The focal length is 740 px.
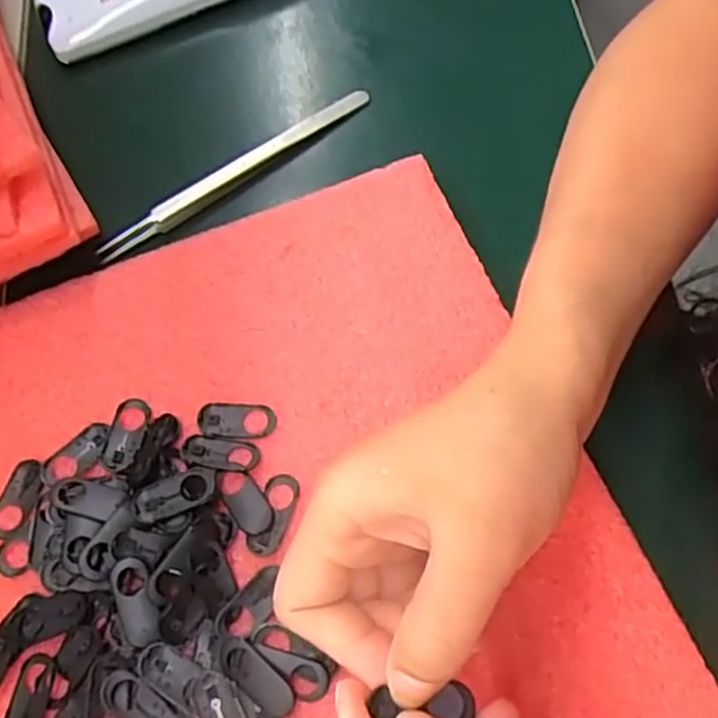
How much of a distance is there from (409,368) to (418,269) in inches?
1.87

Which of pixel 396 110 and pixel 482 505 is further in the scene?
pixel 396 110

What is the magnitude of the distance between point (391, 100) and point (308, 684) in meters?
0.28

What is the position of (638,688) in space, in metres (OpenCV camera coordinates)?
(0.095, 0.112, 0.252)

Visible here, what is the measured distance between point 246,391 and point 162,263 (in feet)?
0.25

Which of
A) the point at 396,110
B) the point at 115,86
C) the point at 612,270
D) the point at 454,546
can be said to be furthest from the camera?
the point at 115,86

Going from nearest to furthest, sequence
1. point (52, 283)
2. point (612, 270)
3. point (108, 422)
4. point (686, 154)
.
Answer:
point (612, 270)
point (686, 154)
point (108, 422)
point (52, 283)

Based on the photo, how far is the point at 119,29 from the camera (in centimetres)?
39.9

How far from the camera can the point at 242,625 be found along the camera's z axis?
0.27m

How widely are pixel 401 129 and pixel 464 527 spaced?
0.24m

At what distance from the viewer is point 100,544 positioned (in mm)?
273

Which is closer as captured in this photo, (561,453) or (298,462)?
(561,453)

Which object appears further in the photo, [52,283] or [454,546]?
[52,283]

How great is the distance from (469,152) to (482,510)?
231mm

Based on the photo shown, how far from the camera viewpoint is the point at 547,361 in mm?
223

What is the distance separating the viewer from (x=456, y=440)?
0.700 feet

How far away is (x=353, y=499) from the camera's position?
21.5 cm

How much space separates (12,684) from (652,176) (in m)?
0.30

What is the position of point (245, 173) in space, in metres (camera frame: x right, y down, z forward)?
(-0.055, -0.090, 0.359)

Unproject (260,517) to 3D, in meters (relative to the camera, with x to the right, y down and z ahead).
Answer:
(-0.038, 0.061, 0.282)

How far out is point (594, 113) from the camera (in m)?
0.30

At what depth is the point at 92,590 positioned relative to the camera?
0.889 feet

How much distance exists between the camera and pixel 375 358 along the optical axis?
1.015 feet
